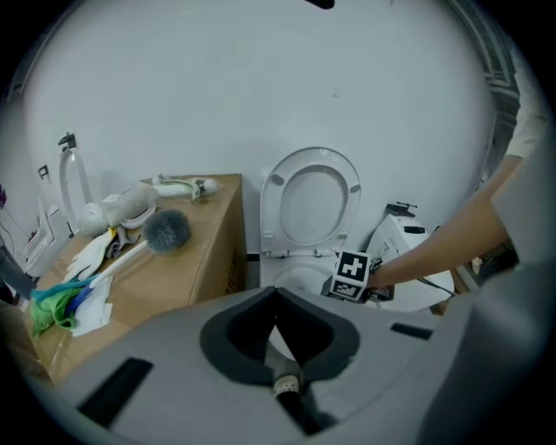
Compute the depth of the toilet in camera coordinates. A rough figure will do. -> I'd say 0.44 m.
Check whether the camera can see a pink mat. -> no
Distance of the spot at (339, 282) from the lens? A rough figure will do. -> The camera is 0.22 m from the spot at (339, 282).
